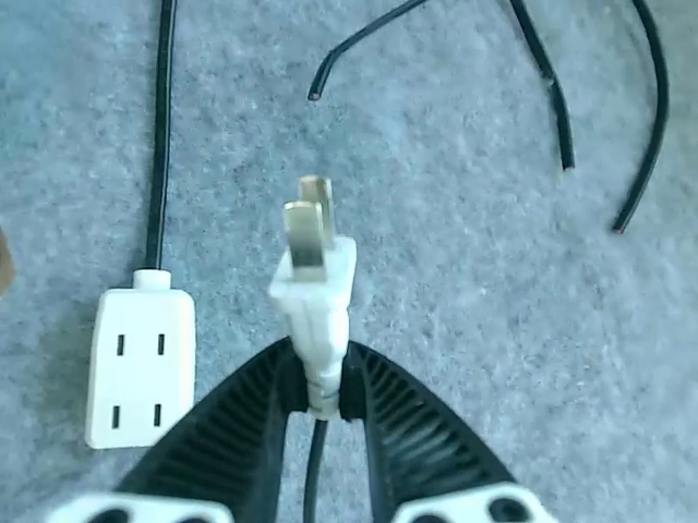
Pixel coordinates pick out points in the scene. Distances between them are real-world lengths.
How far is pixel (43, 58) located from pixel (548, 231)?

208 mm

Depth to pixel (548, 231), please.

215 mm

Estimate the distance from the camera to pixel (421, 306).

196 mm

From this vantage point, how far off is pixel (130, 50)?

183 mm

What's the z-distance of pixel (43, 58) from the camera?

175 mm

